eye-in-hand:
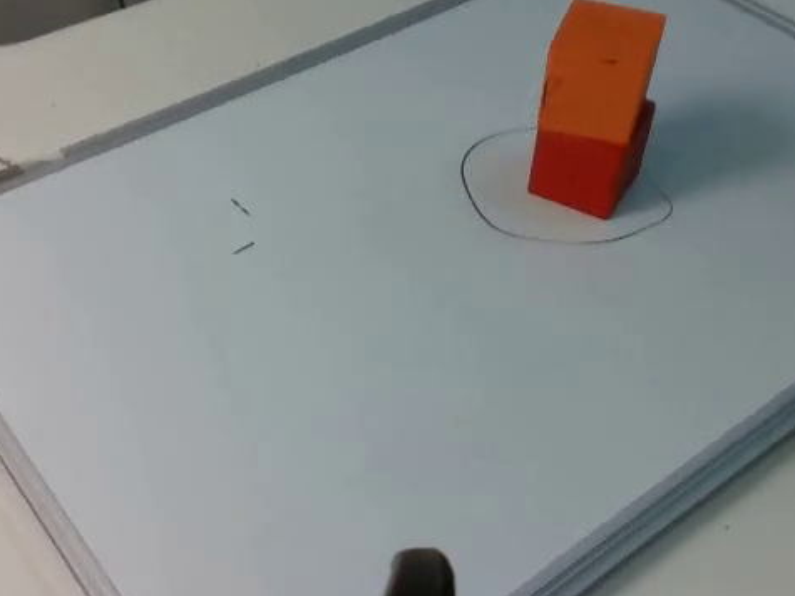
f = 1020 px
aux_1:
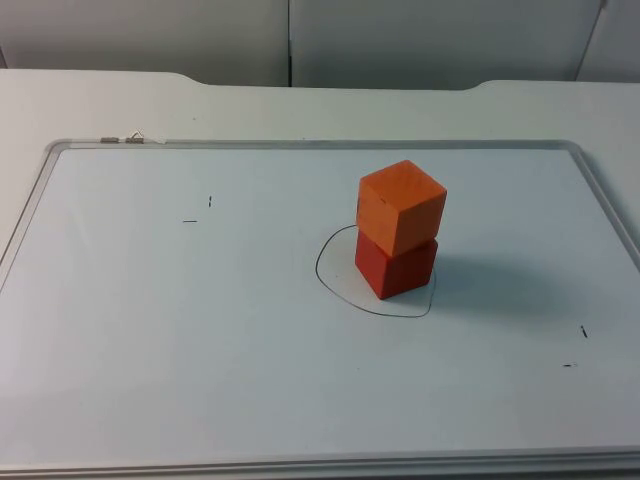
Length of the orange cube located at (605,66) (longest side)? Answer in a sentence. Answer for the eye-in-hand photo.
I'd guess 11.2 cm.
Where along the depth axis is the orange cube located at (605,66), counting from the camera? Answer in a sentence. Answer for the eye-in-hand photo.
It's roughly 51.4 cm from the lens.
